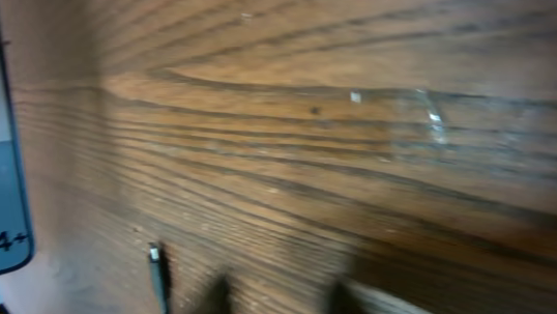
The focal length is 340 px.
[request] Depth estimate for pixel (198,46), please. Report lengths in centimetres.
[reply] approx. 12.1 centimeters
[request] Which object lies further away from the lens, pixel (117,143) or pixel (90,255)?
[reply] pixel (90,255)
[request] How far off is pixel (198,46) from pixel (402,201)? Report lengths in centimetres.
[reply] approx. 8.7 centimeters
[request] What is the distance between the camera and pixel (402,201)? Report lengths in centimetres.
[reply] approx. 8.5 centimeters
